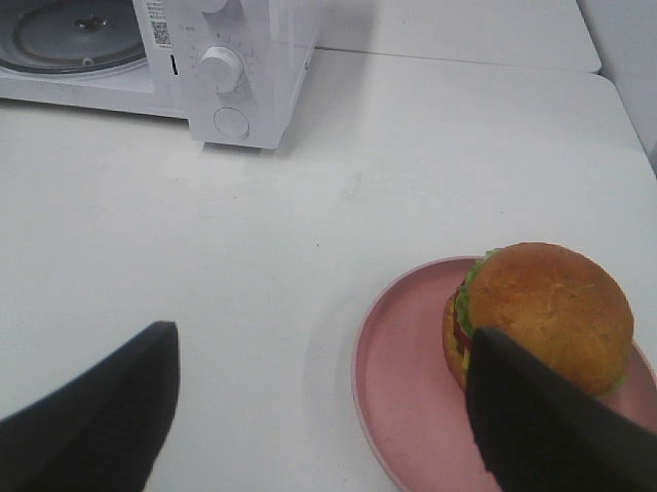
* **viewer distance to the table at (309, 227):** 0.48m
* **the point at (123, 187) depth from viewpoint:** 0.51m
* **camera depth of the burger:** 0.29m
